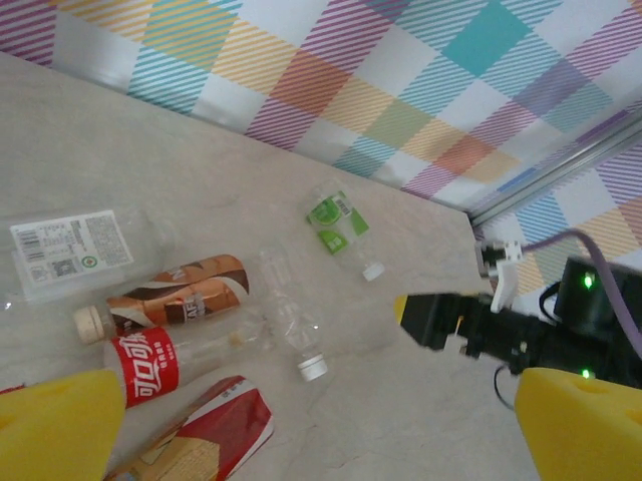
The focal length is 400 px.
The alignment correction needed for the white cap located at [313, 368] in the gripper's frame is 2 mm left and 250 mm down.
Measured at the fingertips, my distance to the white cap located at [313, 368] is 366 mm.
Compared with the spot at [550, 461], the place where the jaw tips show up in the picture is higher.
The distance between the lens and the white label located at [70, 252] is 349 mm.
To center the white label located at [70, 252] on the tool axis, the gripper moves 219 mm left and 89 mm down.
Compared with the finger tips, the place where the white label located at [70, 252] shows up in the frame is higher.
